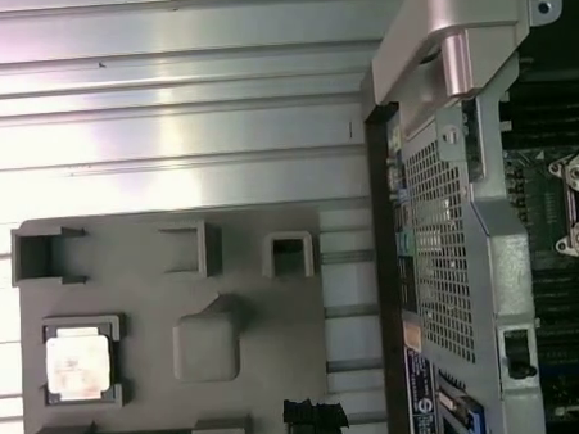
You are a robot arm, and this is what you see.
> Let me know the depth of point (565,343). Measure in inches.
~14.1 in
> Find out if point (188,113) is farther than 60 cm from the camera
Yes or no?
no
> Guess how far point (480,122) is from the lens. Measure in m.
~0.228 m
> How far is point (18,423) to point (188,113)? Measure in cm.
~25.8 cm
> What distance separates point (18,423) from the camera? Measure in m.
~0.359 m
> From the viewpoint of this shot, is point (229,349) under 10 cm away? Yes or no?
no
